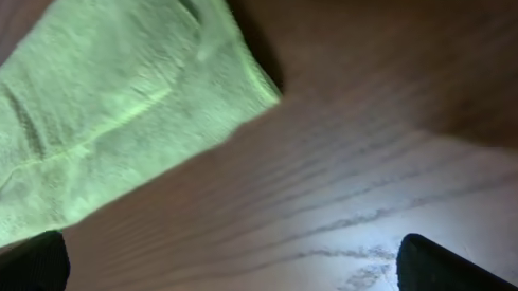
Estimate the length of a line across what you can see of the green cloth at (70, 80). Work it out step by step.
Physical span ≈ 10.5 cm
Opposite edges: (38, 22), (131, 189)
Apparent span = sqrt((131 - 38)^2 + (189 - 22)^2) = 191 px
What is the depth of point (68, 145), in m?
0.209
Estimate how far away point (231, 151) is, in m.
0.167
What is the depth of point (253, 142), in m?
0.159
